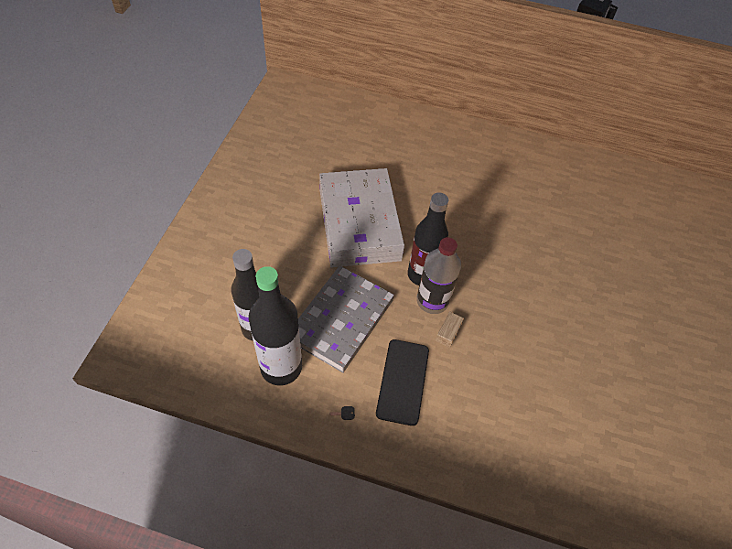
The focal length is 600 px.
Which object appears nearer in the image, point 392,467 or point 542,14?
point 392,467

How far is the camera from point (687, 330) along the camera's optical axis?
1171mm

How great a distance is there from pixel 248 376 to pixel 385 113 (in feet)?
2.44

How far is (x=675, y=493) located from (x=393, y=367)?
0.51 metres

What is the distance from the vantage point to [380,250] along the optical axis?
118.2 centimetres

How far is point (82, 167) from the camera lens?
96.58 inches

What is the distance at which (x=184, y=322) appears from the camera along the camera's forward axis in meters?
1.12

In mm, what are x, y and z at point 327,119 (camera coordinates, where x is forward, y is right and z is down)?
(1443, -94, -373)

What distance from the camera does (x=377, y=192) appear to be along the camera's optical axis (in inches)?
49.17

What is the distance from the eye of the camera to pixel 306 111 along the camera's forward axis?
1.46 m

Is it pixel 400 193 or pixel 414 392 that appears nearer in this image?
pixel 414 392

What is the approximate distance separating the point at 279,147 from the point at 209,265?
351 millimetres

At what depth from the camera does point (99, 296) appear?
2131mm

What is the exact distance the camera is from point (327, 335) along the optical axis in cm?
109.8

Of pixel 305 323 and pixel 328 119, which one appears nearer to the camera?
pixel 305 323

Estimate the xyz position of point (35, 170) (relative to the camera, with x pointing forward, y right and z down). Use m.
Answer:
(2.432, -1.343, -0.422)

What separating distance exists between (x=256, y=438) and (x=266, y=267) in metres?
0.34
